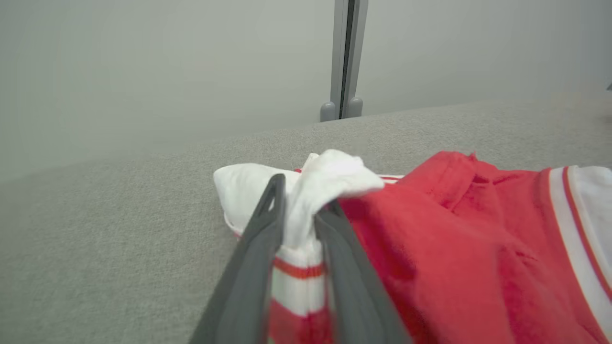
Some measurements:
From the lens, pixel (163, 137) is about 0.57 metres away.
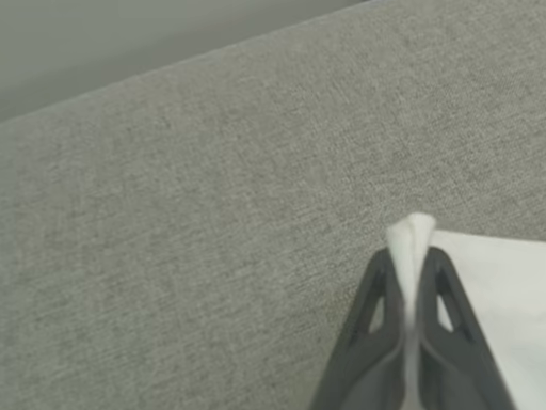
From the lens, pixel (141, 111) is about 0.21 metres away.
